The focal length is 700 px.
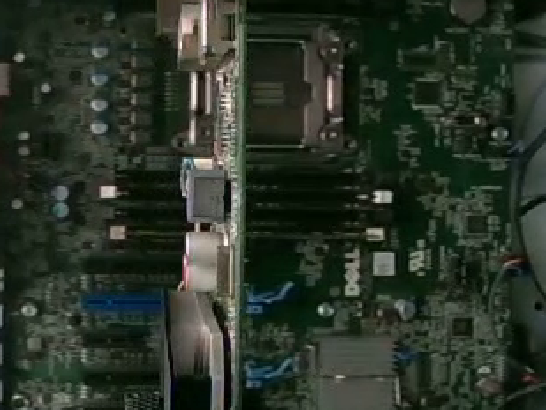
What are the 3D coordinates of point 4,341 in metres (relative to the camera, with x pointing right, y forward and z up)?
(-0.148, 0.368, -0.076)

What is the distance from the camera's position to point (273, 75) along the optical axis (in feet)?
1.281

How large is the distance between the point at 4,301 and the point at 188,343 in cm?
26.0

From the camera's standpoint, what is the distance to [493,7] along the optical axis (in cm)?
41.6

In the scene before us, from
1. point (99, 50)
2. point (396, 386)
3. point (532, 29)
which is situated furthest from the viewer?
point (532, 29)

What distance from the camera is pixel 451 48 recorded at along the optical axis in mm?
411

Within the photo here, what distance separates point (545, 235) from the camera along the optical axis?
43.8 cm

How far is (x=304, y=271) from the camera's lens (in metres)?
0.397

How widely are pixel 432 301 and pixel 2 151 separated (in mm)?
254

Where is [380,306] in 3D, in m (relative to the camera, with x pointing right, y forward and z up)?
(0.059, 0.406, -0.057)

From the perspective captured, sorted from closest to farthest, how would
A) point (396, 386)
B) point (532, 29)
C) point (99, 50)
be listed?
point (99, 50) → point (396, 386) → point (532, 29)

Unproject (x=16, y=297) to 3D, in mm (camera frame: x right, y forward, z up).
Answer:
(-141, 368, -51)

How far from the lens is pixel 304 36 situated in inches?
15.52

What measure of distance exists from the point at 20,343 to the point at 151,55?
175 mm

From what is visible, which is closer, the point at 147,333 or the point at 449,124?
the point at 147,333

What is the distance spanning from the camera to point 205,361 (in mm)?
138

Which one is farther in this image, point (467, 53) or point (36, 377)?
point (467, 53)

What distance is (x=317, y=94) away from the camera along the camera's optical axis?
1.286 ft

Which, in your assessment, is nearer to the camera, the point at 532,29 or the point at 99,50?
the point at 99,50

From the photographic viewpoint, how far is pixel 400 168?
407mm

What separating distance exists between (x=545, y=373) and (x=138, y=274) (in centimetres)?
24.0

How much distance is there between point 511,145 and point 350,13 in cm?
11.6

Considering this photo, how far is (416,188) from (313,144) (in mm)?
65
